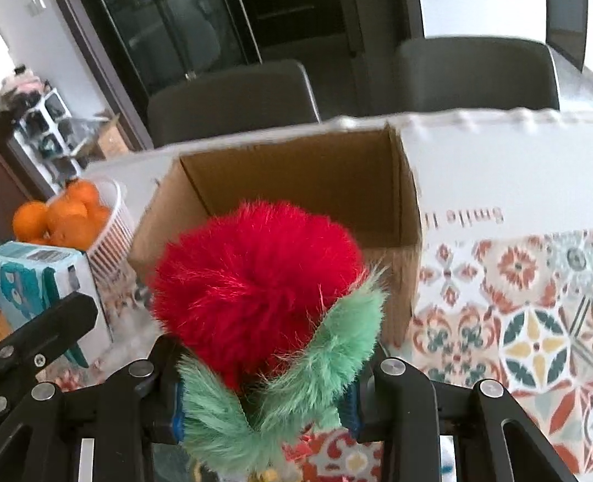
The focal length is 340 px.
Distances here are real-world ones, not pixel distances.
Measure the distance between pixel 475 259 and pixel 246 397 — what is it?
34.9 cm

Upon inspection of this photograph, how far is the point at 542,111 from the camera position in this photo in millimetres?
488

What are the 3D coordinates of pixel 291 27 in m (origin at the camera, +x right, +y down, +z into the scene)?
(-0.005, -2.010, 2.753)

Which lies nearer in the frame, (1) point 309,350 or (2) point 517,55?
(1) point 309,350

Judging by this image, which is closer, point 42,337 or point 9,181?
point 42,337

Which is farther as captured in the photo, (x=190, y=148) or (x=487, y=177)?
(x=190, y=148)

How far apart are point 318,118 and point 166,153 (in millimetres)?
329

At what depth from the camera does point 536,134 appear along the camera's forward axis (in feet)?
1.502

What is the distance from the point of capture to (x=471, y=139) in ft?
1.592

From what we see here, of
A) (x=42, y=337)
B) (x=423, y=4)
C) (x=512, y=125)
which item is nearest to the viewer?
(x=42, y=337)

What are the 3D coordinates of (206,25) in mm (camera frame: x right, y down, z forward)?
(-391, -968, 1261)

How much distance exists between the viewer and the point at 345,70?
2243 millimetres

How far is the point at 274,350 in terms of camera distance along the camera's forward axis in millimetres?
81

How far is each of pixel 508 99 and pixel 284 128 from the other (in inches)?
18.08

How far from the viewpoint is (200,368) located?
0.266ft

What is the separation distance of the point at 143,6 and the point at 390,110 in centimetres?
134.6

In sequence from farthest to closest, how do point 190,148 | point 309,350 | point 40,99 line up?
point 40,99 → point 190,148 → point 309,350

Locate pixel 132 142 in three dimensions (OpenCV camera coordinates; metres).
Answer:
(-0.920, -0.550, 1.692)

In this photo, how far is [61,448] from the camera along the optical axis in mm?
52

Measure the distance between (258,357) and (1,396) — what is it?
8.2cm

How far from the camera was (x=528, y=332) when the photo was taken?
0.283 meters

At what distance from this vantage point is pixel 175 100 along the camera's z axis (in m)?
0.637

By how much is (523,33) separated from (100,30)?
1.982 metres
